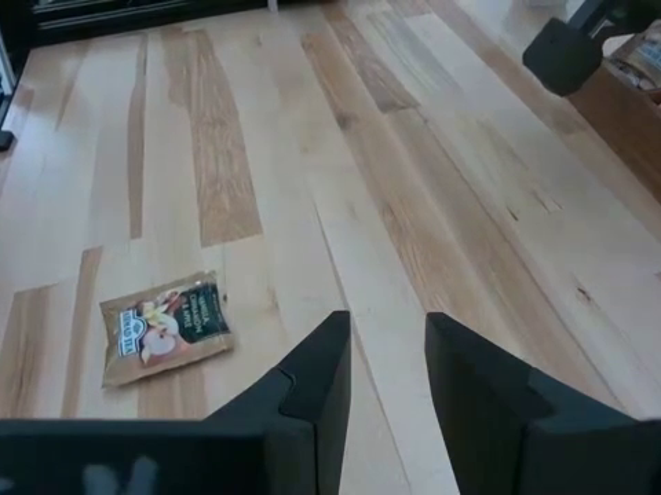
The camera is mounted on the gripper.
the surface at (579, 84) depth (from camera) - 331mm
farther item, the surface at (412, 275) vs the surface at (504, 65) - the surface at (504, 65)
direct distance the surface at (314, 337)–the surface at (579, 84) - 339mm
